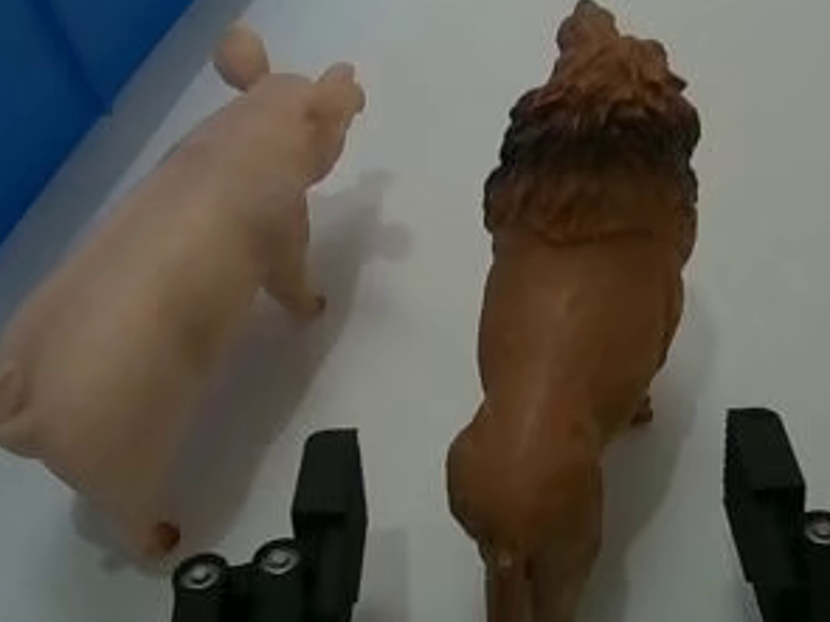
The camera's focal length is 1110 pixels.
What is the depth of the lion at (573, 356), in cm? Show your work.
Actual size ≈ 2.8 cm
Endpoints: (479, 343), (660, 369)
Size in the image = √((660 - 479)² + (369 - 343)²) = 183 px
Distance from the camera = focal length · actual size / size in the image = 1110 · 2.8 / 183 = 17.0 cm
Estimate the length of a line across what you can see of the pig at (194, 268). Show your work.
Actual size ≈ 8.3 cm
Endpoints: (65, 479), (315, 74)
Size in the image = √((315 - 65)² + (479 - 74)²) = 476 px
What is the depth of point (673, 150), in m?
0.17
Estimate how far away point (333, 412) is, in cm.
20.8
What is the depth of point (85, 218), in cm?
23.8
